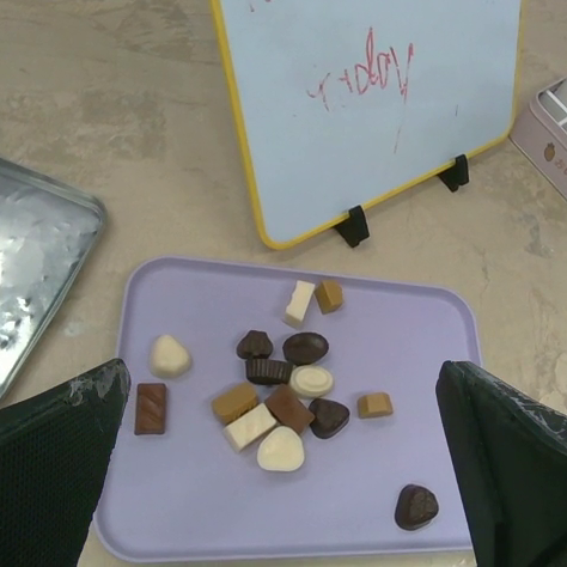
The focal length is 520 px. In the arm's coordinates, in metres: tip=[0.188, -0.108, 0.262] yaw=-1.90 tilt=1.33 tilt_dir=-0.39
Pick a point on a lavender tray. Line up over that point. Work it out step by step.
Lavender tray: pixel (195, 506)
Going straight down, the gripper lands at: (212, 480)
Error right in the picture ≈ -0.010 m
Error up in the picture ≈ -0.017 m
Picture right, in the arm's axes = (cos(yaw), sin(yaw)) = (cos(-1.90), sin(-1.90)) = (-0.323, -0.946)
Picture up, in the arm's axes = (-sin(yaw), cos(yaw)) = (0.946, -0.323)
Move = error right * picture right + error up * picture up = -0.010 * (-0.323, -0.946) + (-0.017) * (0.946, -0.323) = (-0.013, 0.015) m
Goal = tip + move = (0.188, -0.108) + (-0.013, 0.015) = (0.175, -0.093) m
Length of the move = sqrt((-0.013)^2 + 0.015^2) = 0.01985 m
Lined up already (within 0.02 m)? 0.01985 < 0.02, so yes
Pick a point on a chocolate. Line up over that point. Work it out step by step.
Chocolate: pixel (304, 348)
Going straight down, the gripper lands at: (212, 480)
Error right in the picture ≈ 0.059 m
Error up in the picture ≈ 0.098 m
Picture right, in the arm's axes = (cos(yaw), sin(yaw)) = (cos(-1.90), sin(-1.90)) = (-0.323, -0.946)
Picture up, in the arm's axes = (-sin(yaw), cos(yaw)) = (0.946, -0.323)
Move = error right * picture right + error up * picture up = 0.059 * (-0.323, -0.946) + 0.098 * (0.946, -0.323) = (0.074, -0.087) m
Goal = tip + move = (0.188, -0.108) + (0.074, -0.087) = (0.262, -0.195) m
Length of the move = sqrt(0.074^2 + (-0.087)^2) = 0.114 m
Lined up already (within 0.02 m)? 0.114 >= 0.02, so no
